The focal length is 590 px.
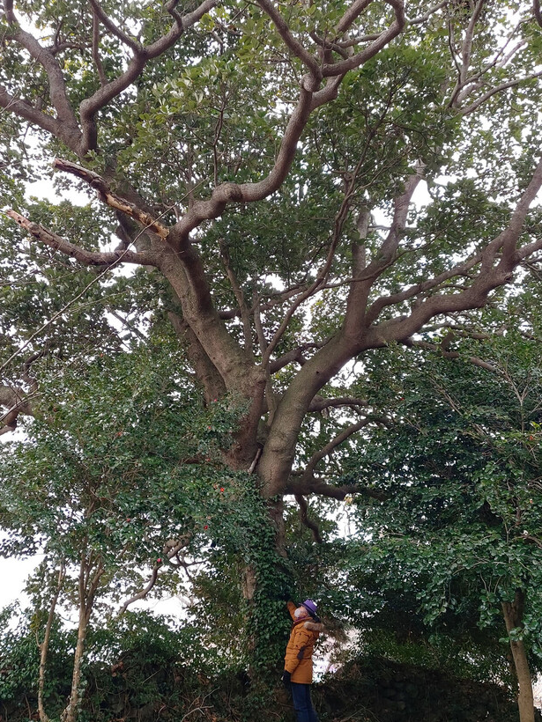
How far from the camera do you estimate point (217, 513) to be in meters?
6.37

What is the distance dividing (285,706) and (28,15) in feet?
33.5

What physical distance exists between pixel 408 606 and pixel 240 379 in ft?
12.6

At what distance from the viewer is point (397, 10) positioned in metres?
5.02

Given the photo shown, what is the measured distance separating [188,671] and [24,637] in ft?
6.47

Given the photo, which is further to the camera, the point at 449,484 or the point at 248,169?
the point at 248,169

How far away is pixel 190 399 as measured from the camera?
697cm

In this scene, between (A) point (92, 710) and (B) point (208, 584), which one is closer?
(A) point (92, 710)

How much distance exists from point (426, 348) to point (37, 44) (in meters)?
7.39

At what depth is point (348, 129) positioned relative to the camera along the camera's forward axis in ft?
23.3

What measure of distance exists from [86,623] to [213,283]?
18.9 ft

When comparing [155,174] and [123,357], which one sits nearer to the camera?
[123,357]

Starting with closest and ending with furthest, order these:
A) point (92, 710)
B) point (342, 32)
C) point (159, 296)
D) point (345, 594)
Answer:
point (342, 32)
point (92, 710)
point (345, 594)
point (159, 296)

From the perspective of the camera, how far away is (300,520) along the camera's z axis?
10.2 metres

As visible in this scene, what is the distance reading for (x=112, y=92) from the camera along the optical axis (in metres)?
7.72

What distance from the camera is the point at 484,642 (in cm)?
819

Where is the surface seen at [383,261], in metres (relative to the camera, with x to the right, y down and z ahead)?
(1.67, -1.49, 8.75)

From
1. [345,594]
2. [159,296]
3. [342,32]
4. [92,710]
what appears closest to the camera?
[342,32]

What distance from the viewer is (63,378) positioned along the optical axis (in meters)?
6.77

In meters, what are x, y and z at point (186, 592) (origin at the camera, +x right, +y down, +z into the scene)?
(-1.17, 3.20, 8.23)

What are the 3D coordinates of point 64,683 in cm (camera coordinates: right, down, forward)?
(-220, 344, 635)

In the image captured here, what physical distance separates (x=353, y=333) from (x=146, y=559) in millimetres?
4486

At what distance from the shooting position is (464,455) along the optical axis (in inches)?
279
